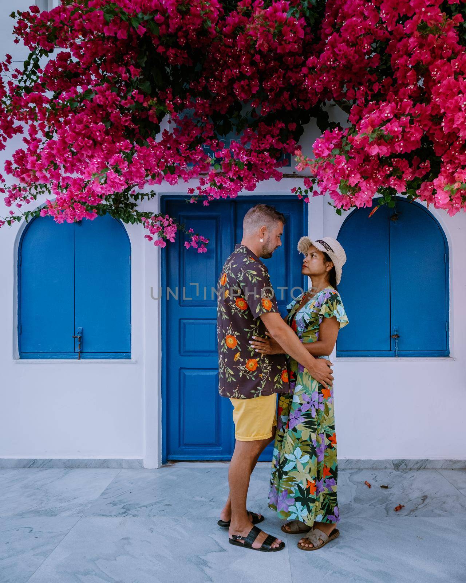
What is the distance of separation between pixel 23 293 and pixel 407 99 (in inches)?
130

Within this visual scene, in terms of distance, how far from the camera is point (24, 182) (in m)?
3.04

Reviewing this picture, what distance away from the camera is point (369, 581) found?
2113mm

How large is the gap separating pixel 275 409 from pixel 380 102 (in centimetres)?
183

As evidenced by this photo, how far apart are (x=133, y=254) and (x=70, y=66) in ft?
4.82

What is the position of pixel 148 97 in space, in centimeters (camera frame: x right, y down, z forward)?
(-58, -132, 286)

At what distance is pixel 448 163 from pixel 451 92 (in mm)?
351

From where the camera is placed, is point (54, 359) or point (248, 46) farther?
point (54, 359)

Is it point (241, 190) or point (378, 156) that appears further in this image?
point (241, 190)

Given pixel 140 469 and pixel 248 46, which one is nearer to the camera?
pixel 248 46

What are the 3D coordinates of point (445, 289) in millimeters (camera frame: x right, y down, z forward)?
(1843, -21, 3648)

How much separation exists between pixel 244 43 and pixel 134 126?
918mm

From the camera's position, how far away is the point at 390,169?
242 centimetres

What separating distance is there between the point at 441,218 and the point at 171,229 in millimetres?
2284

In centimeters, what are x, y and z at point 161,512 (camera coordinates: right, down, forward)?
(-48, 149, 283)

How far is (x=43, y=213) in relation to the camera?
3.02 meters

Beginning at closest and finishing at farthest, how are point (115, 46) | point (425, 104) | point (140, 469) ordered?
point (425, 104), point (115, 46), point (140, 469)

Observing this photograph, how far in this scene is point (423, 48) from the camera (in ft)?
7.29

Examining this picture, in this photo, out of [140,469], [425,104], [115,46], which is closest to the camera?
[425,104]

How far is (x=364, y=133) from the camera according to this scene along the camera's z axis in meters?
2.19

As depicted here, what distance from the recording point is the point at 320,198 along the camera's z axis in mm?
3539

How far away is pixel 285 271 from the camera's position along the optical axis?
373 centimetres

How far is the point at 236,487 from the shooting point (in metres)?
2.40
